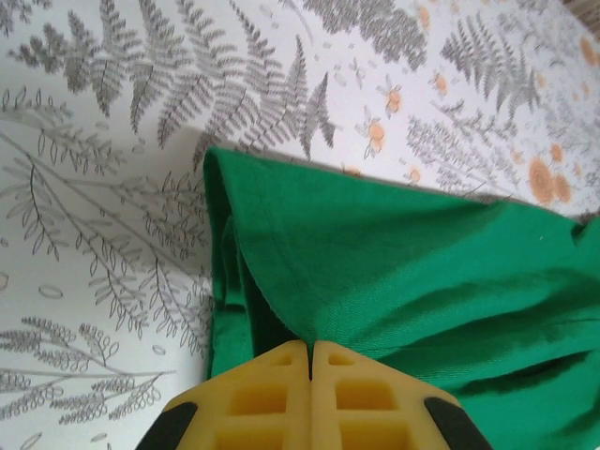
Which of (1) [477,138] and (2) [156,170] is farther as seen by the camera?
(1) [477,138]

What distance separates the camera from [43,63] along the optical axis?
0.491ft

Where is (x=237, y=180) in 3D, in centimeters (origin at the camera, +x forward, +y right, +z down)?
(17.6, -3.2, -2.2)

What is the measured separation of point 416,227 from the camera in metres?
0.239

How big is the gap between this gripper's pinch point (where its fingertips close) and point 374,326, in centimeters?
10.8

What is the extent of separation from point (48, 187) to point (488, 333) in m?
0.272

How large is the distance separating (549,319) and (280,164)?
25.2 cm

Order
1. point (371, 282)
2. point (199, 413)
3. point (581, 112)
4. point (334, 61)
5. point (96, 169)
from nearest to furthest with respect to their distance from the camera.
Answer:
point (199, 413) < point (96, 169) < point (371, 282) < point (334, 61) < point (581, 112)

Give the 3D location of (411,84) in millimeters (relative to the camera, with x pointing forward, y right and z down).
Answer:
(273, 81, -106)

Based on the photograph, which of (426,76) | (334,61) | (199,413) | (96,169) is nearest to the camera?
(199,413)

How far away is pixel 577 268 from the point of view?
342 millimetres

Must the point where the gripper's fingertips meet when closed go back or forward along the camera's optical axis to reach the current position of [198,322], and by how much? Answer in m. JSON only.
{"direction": "forward", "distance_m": 0.070}

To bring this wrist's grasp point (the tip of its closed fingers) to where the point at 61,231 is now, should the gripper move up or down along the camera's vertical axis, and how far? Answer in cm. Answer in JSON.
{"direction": "up", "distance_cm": 3.2}

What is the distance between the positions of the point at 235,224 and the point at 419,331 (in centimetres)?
12.7

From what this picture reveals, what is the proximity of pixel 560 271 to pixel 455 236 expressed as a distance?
0.156 meters

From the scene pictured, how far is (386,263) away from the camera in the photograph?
0.202 meters

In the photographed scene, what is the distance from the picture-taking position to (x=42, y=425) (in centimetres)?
13.0

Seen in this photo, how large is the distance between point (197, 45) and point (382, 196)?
13.7cm

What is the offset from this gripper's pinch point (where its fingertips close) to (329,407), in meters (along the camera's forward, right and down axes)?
(-0.032, 0.003, -0.003)

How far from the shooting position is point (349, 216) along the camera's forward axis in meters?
0.215

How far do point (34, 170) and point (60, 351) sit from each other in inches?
2.79

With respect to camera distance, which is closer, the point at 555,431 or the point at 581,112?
the point at 555,431

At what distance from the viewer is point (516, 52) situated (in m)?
0.371

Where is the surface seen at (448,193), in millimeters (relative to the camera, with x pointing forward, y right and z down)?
(274, 109, -24)

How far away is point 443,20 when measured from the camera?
31.1cm

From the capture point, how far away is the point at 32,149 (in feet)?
0.468

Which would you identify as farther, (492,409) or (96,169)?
(492,409)
